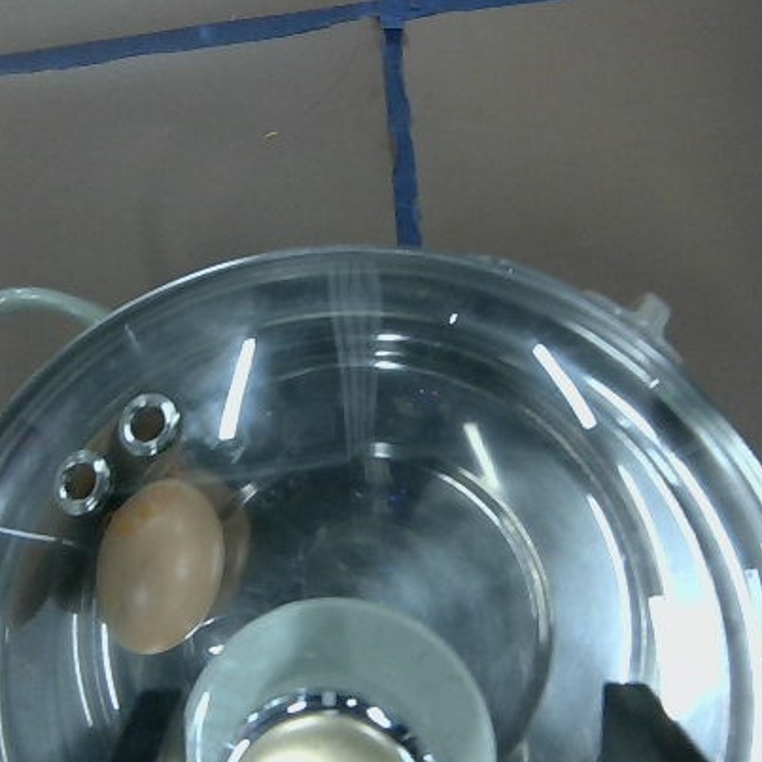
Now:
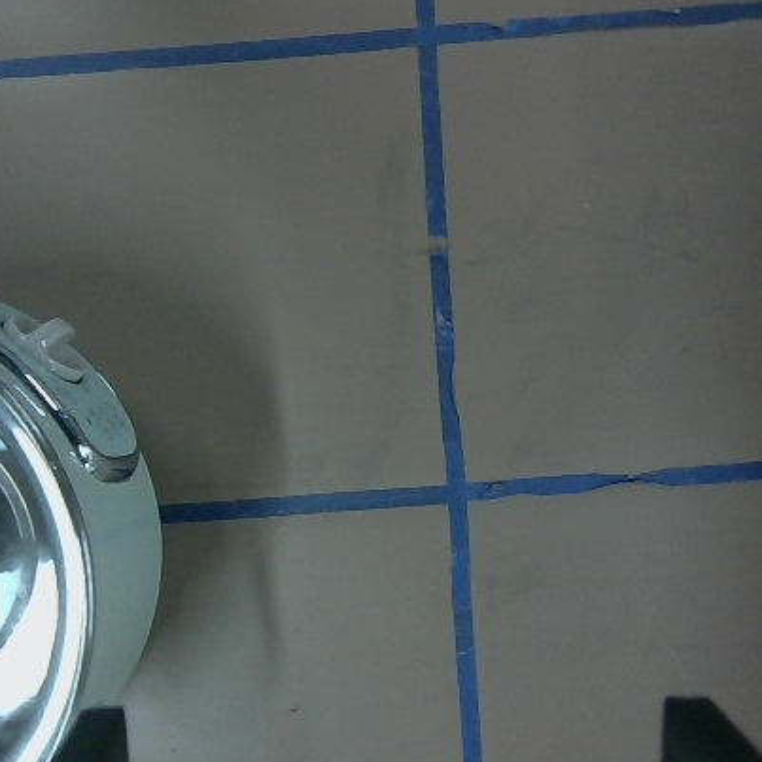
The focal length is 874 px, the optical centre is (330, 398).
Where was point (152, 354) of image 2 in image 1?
hidden
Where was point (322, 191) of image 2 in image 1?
out of view
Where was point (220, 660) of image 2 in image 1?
hidden
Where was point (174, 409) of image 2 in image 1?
hidden
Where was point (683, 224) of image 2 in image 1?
out of view
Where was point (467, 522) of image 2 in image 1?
out of view
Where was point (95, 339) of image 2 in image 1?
hidden
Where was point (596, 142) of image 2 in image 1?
out of view
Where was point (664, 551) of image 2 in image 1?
out of view
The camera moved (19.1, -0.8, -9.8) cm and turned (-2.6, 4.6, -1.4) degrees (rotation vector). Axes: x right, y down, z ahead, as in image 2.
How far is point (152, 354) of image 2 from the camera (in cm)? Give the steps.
Match in image 1: hidden, so can't triangulate
Depth: about 45.5 cm
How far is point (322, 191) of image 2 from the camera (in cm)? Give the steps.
Match in image 1: out of view, so can't triangulate
Depth: about 45.2 cm
